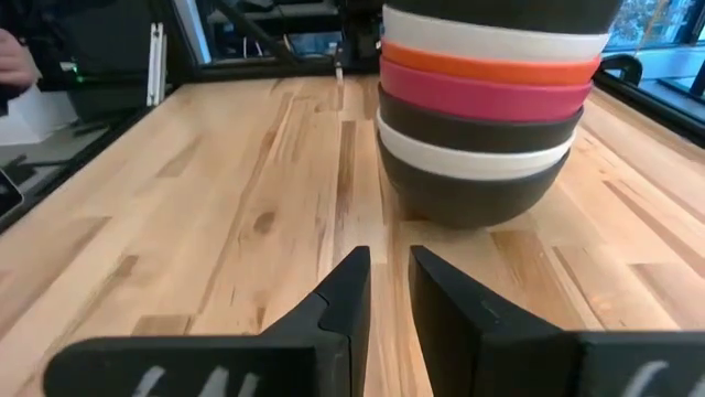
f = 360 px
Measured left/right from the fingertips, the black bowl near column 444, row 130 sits 4 cm to the right.
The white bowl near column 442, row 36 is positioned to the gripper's right.
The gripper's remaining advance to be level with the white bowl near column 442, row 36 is 12 cm.
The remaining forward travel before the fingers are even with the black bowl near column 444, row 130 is 13 cm.
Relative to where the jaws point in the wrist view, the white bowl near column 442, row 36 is 7 cm up.
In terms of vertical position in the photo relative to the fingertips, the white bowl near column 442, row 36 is further up.
